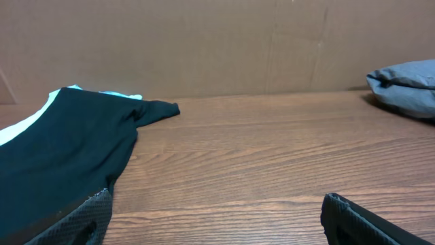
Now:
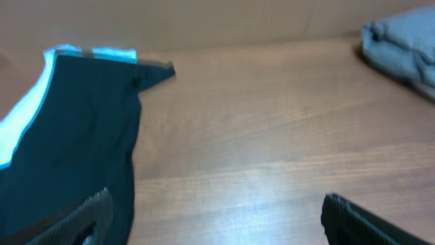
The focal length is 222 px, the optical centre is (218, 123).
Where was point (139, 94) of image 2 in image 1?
[138, 128]
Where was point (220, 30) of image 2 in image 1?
[227, 77]
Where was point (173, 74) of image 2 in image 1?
[177, 113]
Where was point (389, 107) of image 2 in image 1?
[425, 144]
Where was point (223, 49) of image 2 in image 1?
[230, 97]
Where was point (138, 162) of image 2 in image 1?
[122, 191]
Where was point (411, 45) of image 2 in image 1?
[425, 84]
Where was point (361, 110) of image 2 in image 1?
[392, 146]
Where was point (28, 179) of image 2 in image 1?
out of view
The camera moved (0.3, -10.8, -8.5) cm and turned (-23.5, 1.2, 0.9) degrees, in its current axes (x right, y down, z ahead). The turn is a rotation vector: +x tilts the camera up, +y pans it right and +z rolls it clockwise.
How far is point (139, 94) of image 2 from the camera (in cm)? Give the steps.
Same point in image 1: (138, 128)
Lens distortion: small
With the camera's turn undone = (138, 128) rotated by (23.5, -1.2, -0.9) degrees = (125, 33)
Parallax in y = 33 - 94 = -61 px
Pixels from centre = 33 - 123 = -90 px
Depth = (focal length * move down - pixels from centre * move ahead) / parallax = (222 * (-10.8) - (-90) * (-8.5)) / (-61) = (-2397.6 - 765) / (-61) = -3162.6 / (-61) = 51.8 cm
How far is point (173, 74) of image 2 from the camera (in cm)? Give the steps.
Same point in image 1: (177, 113)
Lens distortion: small
With the camera's turn undone = (177, 113) rotated by (23.5, -1.2, -0.9) degrees = (166, 15)
Parallax in y = 15 - 74 = -59 px
Pixels from centre = 15 - 123 = -108 px
Depth = (focal length * move down - pixels from centre * move ahead) / parallax = (222 * (-10.8) - (-108) * (-8.5)) / (-59) = (-2397.6 - 918) / (-59) = -3315.6 / (-59) = 56.2 cm
